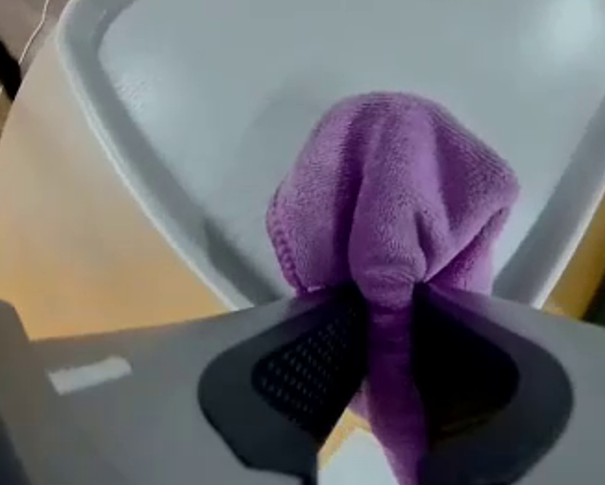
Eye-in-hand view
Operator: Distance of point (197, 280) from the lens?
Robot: 14.7 centimetres
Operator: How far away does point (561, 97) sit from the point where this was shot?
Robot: 11.0 centimetres
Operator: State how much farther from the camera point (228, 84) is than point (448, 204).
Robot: 3.4 centimetres
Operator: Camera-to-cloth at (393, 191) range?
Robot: 9.4 centimetres
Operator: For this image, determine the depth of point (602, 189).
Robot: 9.9 centimetres
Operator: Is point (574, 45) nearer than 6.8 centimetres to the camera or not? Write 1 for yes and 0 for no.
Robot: 0
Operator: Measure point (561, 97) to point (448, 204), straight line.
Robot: 13.4 centimetres
